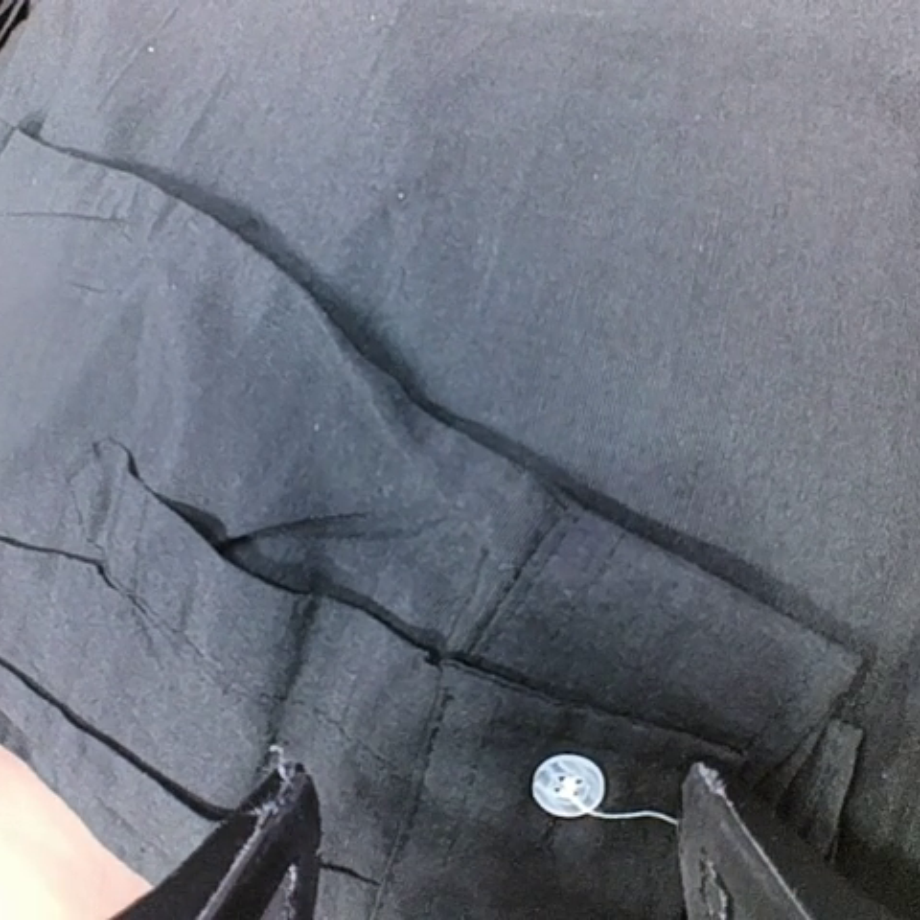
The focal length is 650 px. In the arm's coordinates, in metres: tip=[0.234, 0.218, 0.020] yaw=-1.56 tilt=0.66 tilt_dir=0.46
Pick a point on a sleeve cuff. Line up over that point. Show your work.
Sleeve cuff: pixel (673, 662)
Going straight down, the gripper lands at: (514, 789)
Offset right in the image: about 0.026 m
Offset up in the image: about 0.023 m
Image right, in the arm's axes = (cos(yaw), sin(yaw)) = (cos(-1.56), sin(-1.56)) = (0.011, -1.000)
Image up, in the arm's axes = (-sin(yaw), cos(yaw)) = (1.000, 0.011)
Move = offset right * image right + offset up * image up = 0.026 * (0.011, -1.000) + 0.023 * (1.000, 0.011) = (0.023, -0.026) m
Target = tip + move = (0.234, 0.218) + (0.023, -0.026) = (0.257, 0.192) m
Length of the move = sqrt(0.023^2 + (-0.026)^2) = 0.035 m
Lined up before the move (within 0.02 m)? 0.035 >= 0.02, so no
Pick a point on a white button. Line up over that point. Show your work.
White button: pixel (568, 782)
Going straight down, the gripper lands at: (514, 789)
Offset right in the image: about 0.009 m
Offset up in the image: about 0.002 m
Image right, in the arm's axes = (cos(yaw), sin(yaw)) = (cos(-1.56), sin(-1.56)) = (0.011, -1.000)
Image up, in the arm's axes = (-sin(yaw), cos(yaw)) = (1.000, 0.011)
Move = offset right * image right + offset up * image up = 0.009 * (0.011, -1.000) + 0.002 * (1.000, 0.011) = (0.002, -0.009) m
Target = tip + move = (0.234, 0.218) + (0.002, -0.009) = (0.236, 0.209) m
Length of the move = sqrt(0.002^2 + (-0.009)^2) = 0.009 m
Lined up before the move (within 0.02 m)? 0.009 < 0.02, so yes
